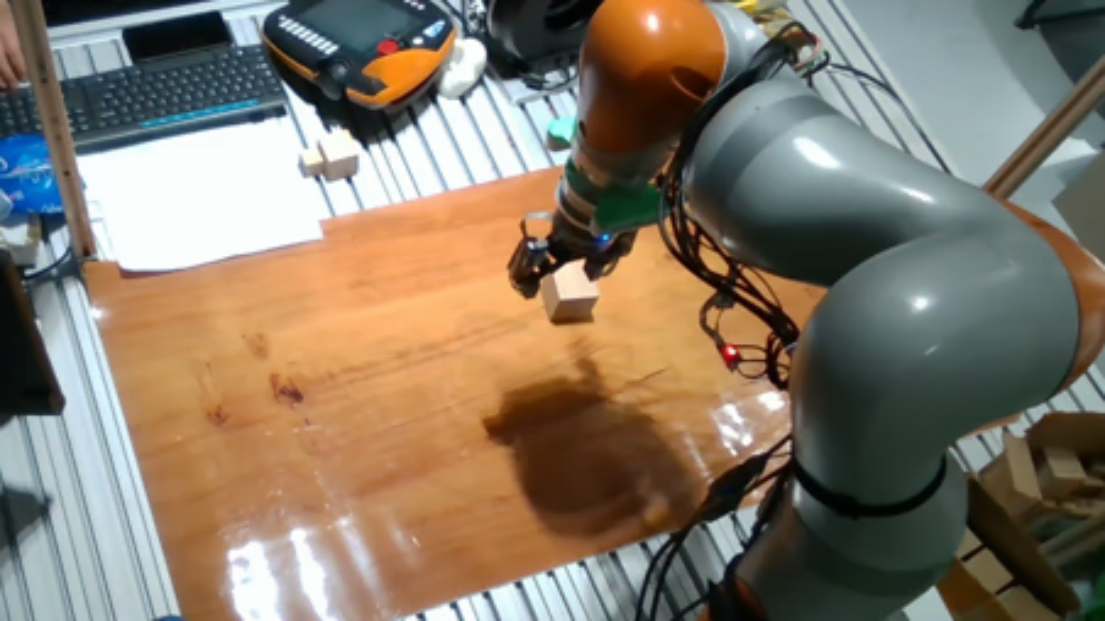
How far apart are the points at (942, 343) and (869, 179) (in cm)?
17.3
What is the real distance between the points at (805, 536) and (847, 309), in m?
0.223
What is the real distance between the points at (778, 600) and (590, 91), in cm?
47.9
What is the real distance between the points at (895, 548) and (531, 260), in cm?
54.5
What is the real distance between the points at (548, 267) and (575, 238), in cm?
6.7
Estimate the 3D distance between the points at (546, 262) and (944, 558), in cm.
56.8
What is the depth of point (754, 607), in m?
0.928
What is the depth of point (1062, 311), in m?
0.703
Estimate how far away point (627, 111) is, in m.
0.988
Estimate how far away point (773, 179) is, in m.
0.830
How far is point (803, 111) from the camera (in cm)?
84.6
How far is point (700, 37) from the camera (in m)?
0.953
